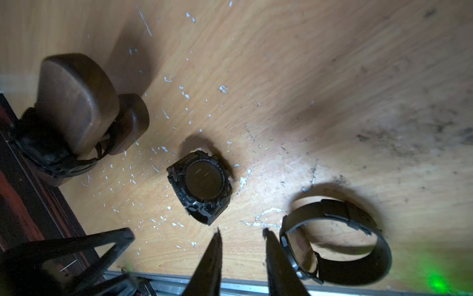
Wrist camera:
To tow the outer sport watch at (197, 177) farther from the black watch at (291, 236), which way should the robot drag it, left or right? Left.
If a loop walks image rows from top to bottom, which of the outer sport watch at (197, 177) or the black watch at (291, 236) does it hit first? The outer sport watch.
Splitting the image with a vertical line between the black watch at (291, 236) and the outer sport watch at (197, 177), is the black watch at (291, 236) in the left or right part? Right.
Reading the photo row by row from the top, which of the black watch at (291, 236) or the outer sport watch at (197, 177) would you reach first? The outer sport watch.
